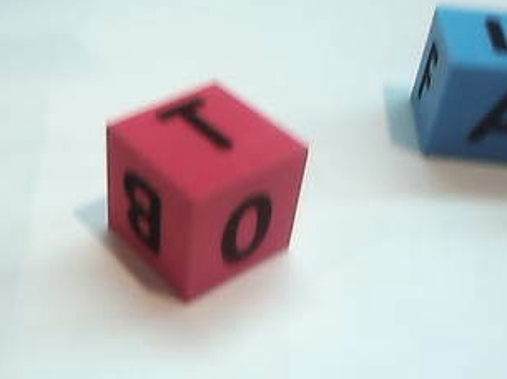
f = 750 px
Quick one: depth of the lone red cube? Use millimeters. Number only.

238

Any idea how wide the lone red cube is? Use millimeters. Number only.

79

